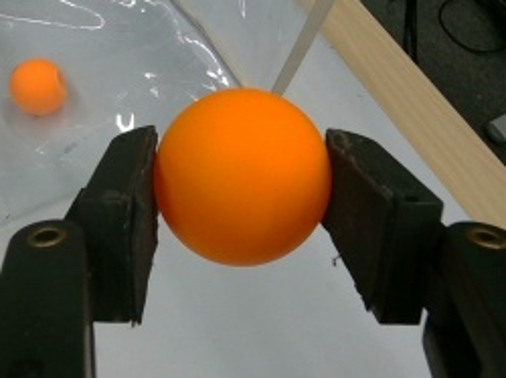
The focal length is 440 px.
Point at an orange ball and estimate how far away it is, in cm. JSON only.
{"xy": [241, 164], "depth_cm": 8.4}
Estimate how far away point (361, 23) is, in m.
0.484
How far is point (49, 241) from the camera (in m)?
0.068
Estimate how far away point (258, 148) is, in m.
0.086
